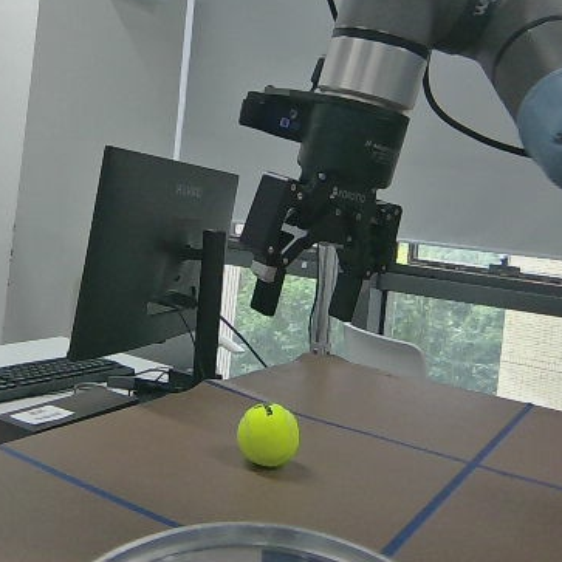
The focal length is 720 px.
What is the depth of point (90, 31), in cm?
255.6
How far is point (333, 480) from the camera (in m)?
0.764
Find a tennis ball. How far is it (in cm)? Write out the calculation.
Position in the image: (267, 429)
Endpoints: (268, 404), (268, 466)
Apparent size = 466 - 404 = 62 px
Real size: about 6.4 cm
Depth = focal length * real size / apparent size = 720 * 6.4 / 62 = 74.3 cm
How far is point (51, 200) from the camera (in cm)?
246.4
